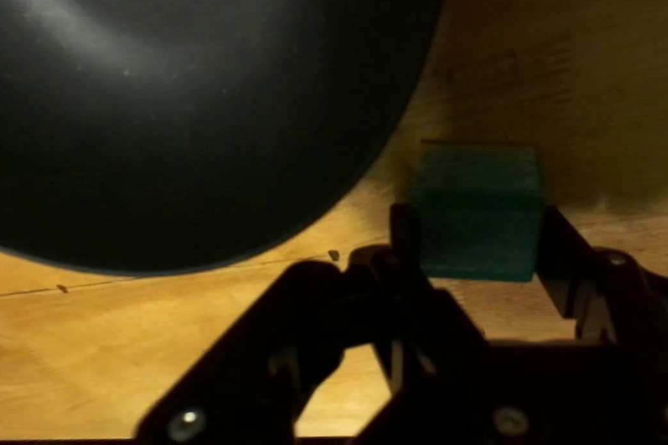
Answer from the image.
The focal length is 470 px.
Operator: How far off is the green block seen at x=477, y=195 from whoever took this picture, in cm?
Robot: 14.1 cm
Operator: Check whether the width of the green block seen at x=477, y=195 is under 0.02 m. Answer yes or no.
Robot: no
